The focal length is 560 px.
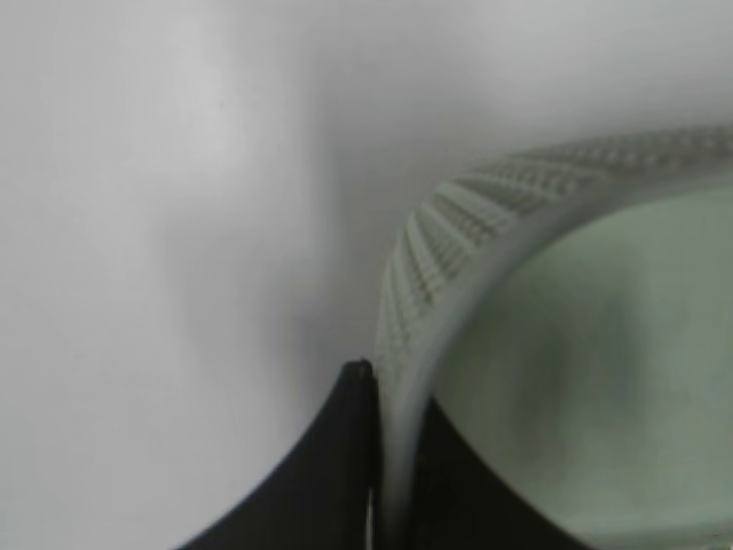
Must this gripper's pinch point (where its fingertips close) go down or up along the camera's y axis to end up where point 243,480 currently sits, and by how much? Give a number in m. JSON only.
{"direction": "down", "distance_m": 0.060}

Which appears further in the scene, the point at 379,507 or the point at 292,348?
the point at 292,348

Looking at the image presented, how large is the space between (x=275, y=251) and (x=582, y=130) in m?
0.118

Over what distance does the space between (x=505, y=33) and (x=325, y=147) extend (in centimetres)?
7.0

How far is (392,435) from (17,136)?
6.06 inches

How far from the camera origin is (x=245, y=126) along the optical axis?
0.185 metres

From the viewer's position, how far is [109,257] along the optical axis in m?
0.193

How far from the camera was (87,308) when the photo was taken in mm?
198

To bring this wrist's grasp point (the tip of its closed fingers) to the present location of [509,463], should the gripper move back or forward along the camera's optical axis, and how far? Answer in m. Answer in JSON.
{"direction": "forward", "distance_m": 0.058}

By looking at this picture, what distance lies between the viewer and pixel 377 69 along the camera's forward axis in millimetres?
185

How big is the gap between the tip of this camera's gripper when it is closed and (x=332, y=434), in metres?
0.034

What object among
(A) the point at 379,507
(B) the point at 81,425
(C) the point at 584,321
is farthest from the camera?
(B) the point at 81,425

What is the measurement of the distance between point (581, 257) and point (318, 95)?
0.320 feet

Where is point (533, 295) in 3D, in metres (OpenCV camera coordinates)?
(0.052, 0.012, 0.175)

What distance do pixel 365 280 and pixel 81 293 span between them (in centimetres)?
9.9

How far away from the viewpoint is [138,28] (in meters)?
0.172

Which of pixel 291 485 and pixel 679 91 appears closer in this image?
pixel 291 485

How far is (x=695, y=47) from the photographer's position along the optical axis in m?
0.197

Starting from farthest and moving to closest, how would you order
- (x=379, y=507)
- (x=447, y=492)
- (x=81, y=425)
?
(x=81, y=425)
(x=379, y=507)
(x=447, y=492)

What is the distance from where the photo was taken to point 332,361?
0.219 metres

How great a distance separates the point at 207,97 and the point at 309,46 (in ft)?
0.119

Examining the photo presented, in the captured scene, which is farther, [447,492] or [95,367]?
[95,367]

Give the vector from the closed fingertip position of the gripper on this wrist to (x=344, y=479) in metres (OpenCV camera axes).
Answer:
(-0.005, -0.001, -0.044)

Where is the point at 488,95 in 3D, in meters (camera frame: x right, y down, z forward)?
(0.041, -0.055, 0.192)

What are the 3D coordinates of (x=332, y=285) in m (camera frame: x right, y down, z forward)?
(-0.013, 0.011, 0.208)

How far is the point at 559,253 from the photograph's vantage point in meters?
0.171

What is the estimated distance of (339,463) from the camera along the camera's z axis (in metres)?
0.080
